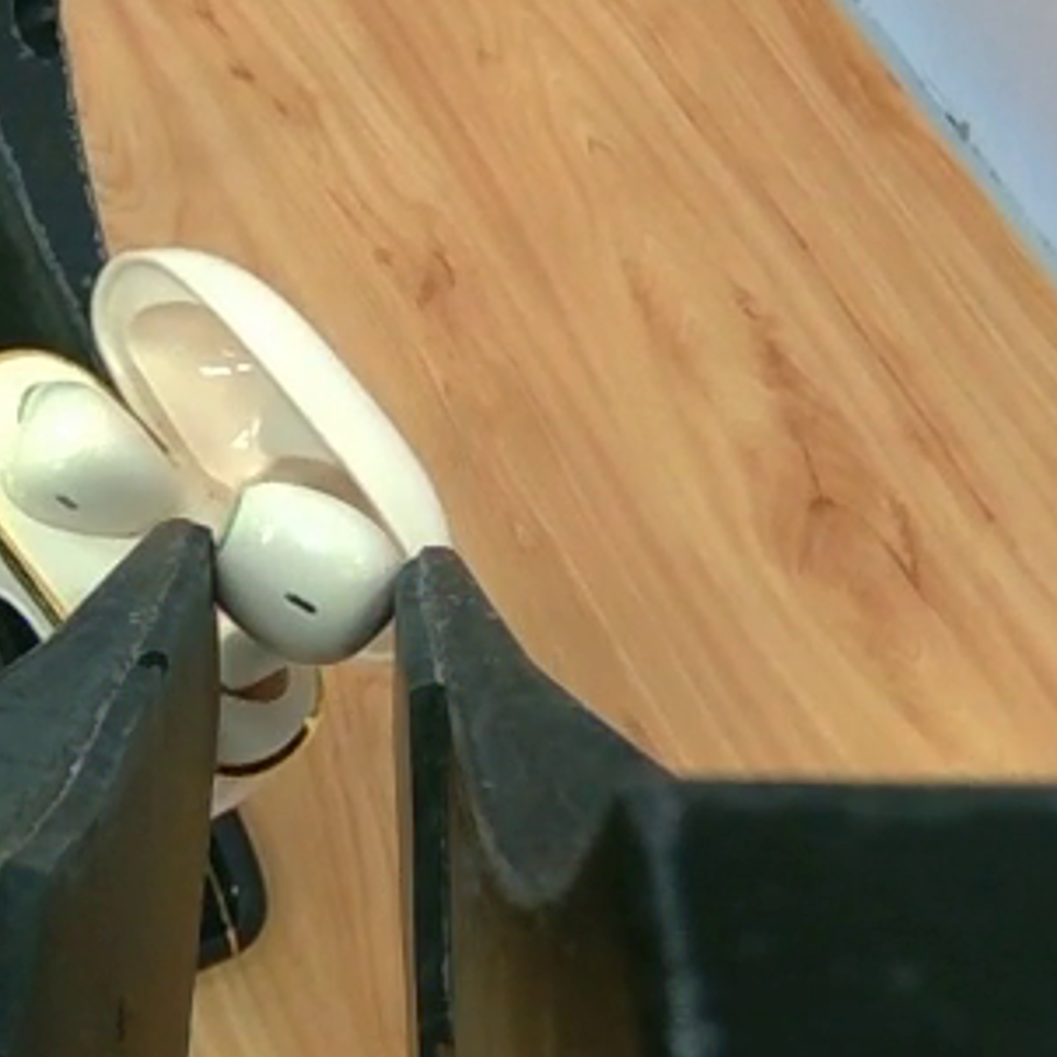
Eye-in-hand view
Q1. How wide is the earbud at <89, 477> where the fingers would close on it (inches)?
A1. approximately 0.7 inches

